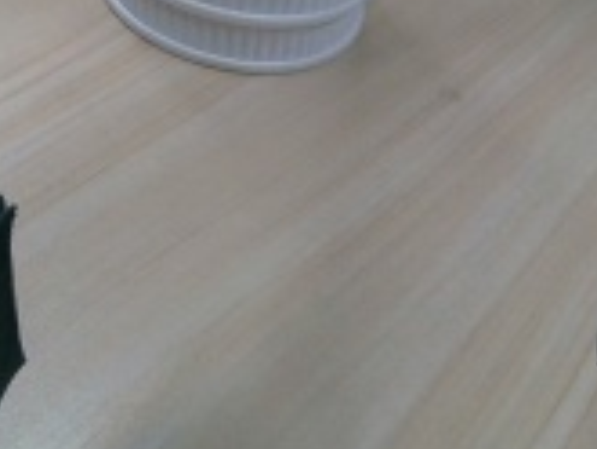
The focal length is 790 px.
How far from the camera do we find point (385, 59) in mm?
225

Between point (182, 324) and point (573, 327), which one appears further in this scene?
point (573, 327)

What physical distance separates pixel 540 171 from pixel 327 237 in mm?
67

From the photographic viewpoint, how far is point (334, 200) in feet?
0.608

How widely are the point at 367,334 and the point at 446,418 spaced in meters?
0.022

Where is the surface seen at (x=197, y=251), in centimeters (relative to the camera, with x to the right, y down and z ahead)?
(-2.2, 0.6, 16.7)

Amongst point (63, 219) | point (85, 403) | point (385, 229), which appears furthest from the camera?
point (385, 229)

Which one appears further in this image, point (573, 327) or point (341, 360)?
point (573, 327)

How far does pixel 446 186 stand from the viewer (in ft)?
0.648

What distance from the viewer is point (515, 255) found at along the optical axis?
0.188 meters

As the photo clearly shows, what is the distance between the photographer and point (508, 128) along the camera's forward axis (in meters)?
0.219

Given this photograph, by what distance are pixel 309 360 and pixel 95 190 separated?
0.194 feet

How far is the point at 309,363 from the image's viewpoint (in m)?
0.156

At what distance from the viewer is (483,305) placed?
17.7cm

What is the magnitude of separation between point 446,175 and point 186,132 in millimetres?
66

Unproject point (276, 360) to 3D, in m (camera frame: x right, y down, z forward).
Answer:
(-0.005, 0.026, 0.155)

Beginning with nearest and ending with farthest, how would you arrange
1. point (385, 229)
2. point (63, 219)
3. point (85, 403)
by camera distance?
1. point (85, 403)
2. point (63, 219)
3. point (385, 229)

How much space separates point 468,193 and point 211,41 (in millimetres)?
75

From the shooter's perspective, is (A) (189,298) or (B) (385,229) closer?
(A) (189,298)

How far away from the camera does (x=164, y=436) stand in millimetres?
140

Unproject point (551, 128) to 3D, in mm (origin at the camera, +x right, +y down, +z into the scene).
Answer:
(70, -27, 223)

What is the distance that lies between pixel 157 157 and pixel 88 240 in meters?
0.029

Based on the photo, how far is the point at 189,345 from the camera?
0.152 m
